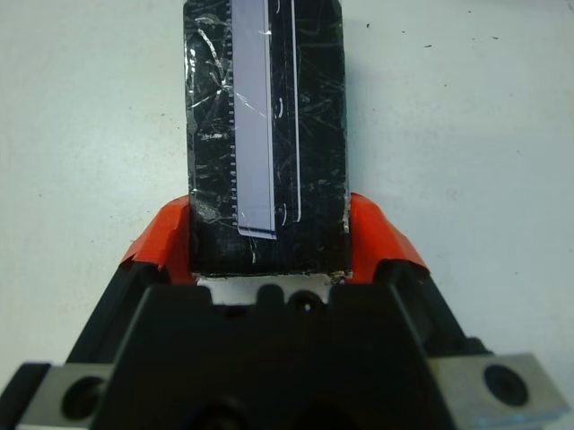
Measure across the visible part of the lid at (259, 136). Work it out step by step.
Actual size: about 6.0 cm
Edges: (188, 139), (345, 133)
Size in the image = sqrt((345 - 188)^2 + (139 - 133)^2) = 157 px
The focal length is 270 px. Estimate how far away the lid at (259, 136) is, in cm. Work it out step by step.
Depth = focal length * actual size / size in the image = 270 * 6.0 / 157 = 10.3 cm
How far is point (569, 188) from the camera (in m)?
0.120
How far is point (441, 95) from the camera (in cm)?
12.9
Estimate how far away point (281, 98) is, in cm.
10.2
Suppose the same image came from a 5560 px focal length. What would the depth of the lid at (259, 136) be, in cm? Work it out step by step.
Depth = focal length * actual size / size in the image = 5560 * 6.0 / 157 = 212.5 cm
